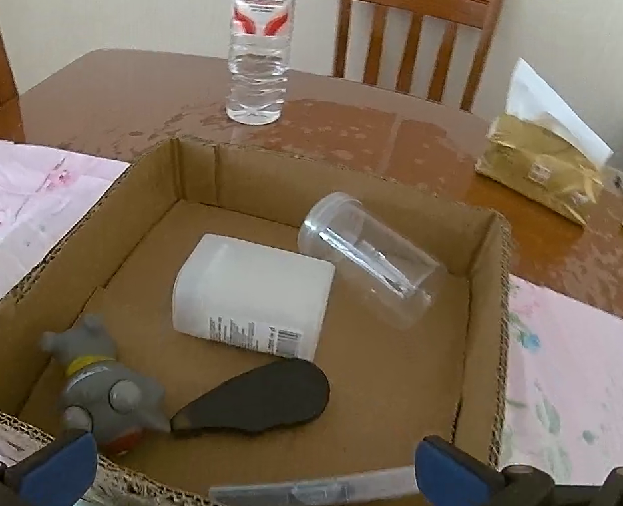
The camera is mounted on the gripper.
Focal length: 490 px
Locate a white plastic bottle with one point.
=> (251, 295)
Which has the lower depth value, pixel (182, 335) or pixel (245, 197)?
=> pixel (182, 335)
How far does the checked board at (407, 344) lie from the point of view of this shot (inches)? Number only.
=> No checked board in this image.
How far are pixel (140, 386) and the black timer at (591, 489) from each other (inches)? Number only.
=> Not in view.
